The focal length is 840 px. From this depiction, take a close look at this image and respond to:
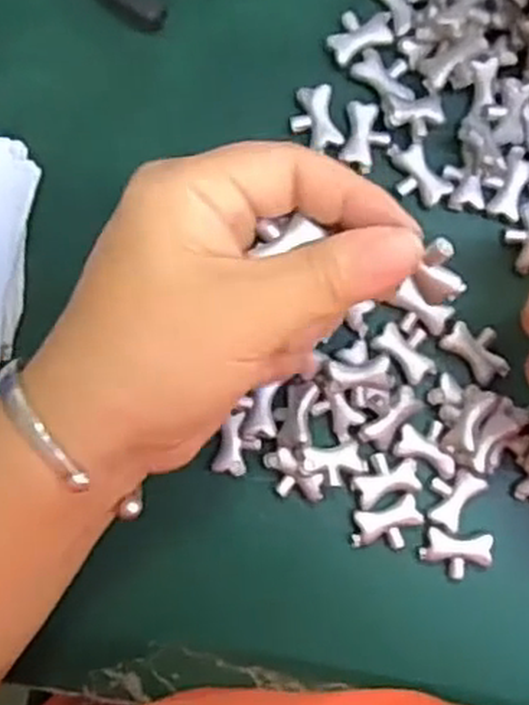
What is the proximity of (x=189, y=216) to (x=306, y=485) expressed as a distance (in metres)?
0.118

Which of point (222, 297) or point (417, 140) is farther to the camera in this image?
point (417, 140)

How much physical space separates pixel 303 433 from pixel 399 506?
0.148 ft

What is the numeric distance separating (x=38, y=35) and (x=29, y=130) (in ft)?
0.118

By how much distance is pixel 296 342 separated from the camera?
0.240 metres

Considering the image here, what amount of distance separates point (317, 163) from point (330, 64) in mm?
93

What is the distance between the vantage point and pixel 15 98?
0.316 meters

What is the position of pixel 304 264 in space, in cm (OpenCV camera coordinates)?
(1.1, -2.3, 22.7)

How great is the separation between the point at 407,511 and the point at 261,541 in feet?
0.176

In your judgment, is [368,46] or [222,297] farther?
[368,46]

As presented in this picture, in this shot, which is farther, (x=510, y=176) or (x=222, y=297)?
(x=510, y=176)

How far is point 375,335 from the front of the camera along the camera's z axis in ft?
1.010

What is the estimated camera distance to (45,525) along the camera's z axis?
0.771ft

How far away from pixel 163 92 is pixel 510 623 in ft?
0.764

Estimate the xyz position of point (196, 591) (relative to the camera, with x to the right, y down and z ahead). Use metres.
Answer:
(-0.025, 0.089, 0.311)

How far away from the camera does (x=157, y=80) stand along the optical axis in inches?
12.48

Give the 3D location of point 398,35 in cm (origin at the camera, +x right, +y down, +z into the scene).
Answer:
(4.9, -11.5, 31.0)

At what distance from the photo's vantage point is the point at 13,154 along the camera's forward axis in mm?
309

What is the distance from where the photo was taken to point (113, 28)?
0.316 m

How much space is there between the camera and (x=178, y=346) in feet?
0.710

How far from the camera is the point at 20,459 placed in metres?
0.229
